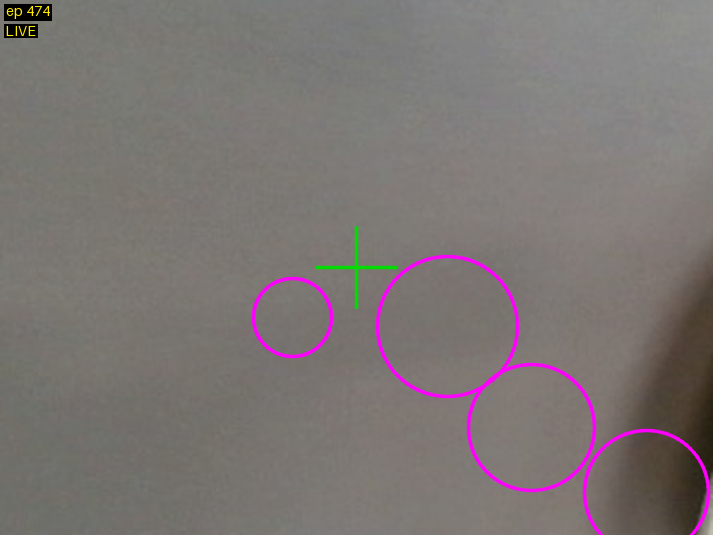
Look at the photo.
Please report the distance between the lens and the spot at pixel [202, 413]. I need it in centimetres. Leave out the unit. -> 28.5
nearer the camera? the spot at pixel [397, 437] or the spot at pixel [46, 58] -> spot at pixel [46, 58]
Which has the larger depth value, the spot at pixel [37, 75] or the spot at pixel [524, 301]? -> spot at pixel [524, 301]
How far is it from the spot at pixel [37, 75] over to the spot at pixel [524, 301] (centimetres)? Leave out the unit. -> 16.8
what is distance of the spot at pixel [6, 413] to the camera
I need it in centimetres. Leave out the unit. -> 26.0
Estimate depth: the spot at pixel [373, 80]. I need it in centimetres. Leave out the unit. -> 27.2
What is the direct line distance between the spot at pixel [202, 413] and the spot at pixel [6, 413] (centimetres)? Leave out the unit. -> 5.2
